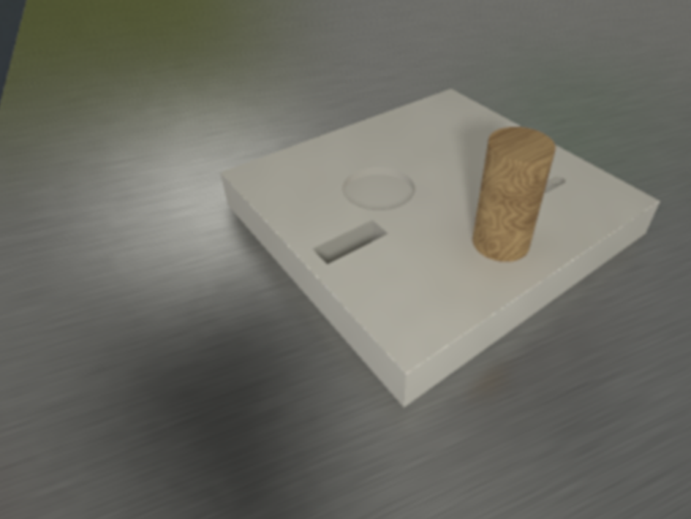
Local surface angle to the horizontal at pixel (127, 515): 0°
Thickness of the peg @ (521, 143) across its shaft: 1.3 in
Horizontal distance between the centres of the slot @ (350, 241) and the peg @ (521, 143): 3.5 in
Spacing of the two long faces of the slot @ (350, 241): 0.6 in
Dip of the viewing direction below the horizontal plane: 44°
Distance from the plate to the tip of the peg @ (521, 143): 2.7 in
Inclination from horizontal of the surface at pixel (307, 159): 0°
